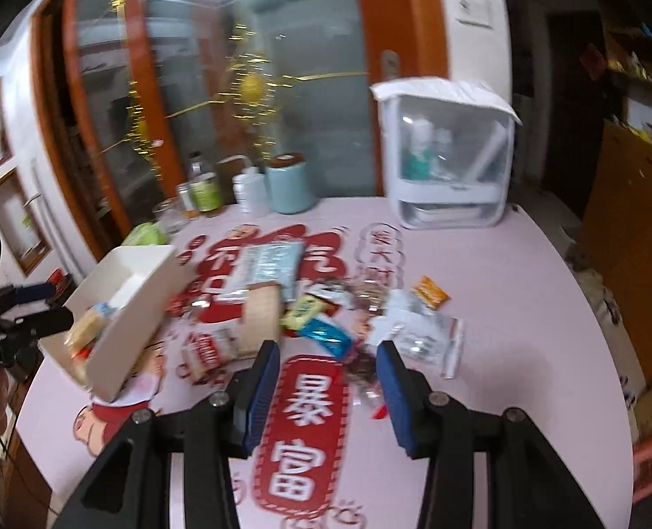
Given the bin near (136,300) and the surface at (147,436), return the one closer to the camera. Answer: the surface at (147,436)
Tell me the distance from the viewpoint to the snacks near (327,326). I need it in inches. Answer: 14.2 in
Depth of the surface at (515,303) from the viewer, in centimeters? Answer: 35.7 cm
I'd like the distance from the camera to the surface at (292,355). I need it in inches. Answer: 13.7 in
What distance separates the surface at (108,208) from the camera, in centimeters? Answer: 113.9 cm
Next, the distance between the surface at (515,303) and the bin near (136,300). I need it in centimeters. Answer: 61.3 cm
